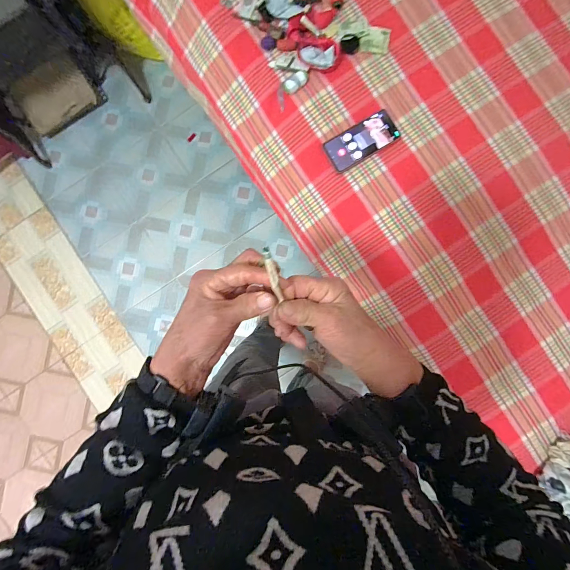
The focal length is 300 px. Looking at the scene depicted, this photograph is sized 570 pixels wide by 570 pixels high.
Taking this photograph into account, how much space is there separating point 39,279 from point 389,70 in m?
1.56

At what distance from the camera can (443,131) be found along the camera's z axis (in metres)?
0.67

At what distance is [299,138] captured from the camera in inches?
26.71

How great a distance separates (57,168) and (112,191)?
0.27m

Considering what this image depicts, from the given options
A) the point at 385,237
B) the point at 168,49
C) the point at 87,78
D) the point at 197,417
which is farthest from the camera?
the point at 87,78

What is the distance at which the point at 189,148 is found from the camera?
4.457 ft

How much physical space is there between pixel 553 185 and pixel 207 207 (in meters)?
1.17

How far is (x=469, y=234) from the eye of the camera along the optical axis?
0.66 meters

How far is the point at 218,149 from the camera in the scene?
4.389 ft

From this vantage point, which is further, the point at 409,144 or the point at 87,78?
the point at 87,78

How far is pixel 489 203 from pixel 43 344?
5.663 ft

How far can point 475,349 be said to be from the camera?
2.200ft

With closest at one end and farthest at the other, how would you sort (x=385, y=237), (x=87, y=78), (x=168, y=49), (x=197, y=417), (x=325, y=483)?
(x=325, y=483) → (x=197, y=417) → (x=385, y=237) → (x=168, y=49) → (x=87, y=78)

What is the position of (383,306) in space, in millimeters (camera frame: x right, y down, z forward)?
(225, 48, 679)

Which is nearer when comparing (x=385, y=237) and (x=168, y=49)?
(x=385, y=237)

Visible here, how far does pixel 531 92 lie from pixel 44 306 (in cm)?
182.8

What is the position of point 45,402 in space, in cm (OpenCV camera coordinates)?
(-107.7, 52.9, 134.2)

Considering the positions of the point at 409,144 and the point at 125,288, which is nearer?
the point at 409,144

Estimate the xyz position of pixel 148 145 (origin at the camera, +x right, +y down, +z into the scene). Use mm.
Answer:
(-633, -650, 1385)

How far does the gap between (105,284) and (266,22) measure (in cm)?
116.9

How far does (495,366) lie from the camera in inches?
26.54

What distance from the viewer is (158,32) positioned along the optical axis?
0.79 meters

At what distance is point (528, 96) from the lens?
674mm
